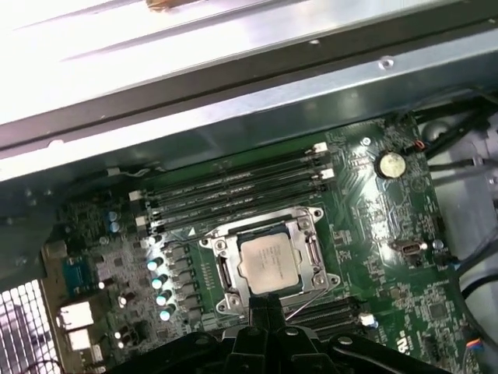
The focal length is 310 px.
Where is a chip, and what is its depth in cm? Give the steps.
Position in the image: (268, 268)
Edges: (239, 271), (294, 257)
Span in the image = √((294 − 239)² + (271 − 257)²) = 57 px
True span ≈ 4.5 cm
Depth = focal length × true span / span in the image = 310 × 4.5 / 57 = 24.5 cm
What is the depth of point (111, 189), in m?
0.256
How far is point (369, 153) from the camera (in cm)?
24.9
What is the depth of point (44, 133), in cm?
10.4
